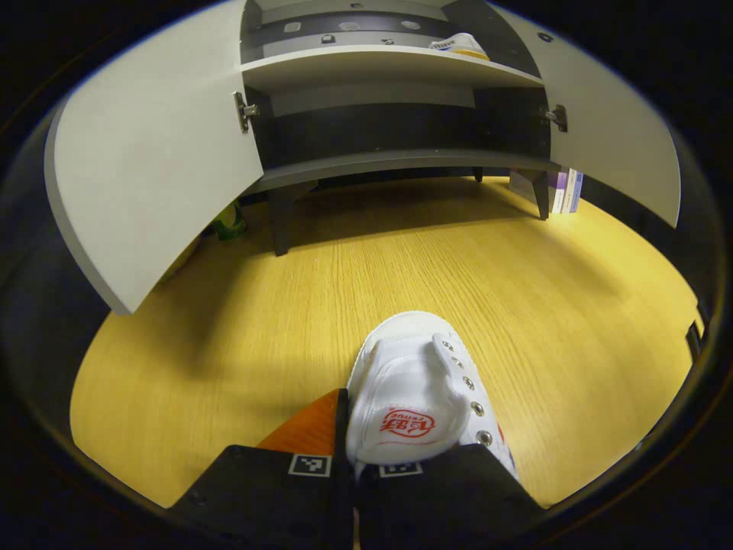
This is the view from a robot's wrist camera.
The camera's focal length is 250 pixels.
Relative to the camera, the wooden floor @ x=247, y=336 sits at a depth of 223 mm.
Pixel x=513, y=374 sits 164 mm from the camera.
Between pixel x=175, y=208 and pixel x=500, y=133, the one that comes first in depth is pixel x=175, y=208.
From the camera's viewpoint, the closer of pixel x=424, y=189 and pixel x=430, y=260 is pixel x=430, y=260.
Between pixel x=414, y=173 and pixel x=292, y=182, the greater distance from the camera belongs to pixel x=414, y=173.
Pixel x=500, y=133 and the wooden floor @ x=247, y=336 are 603 mm apart.
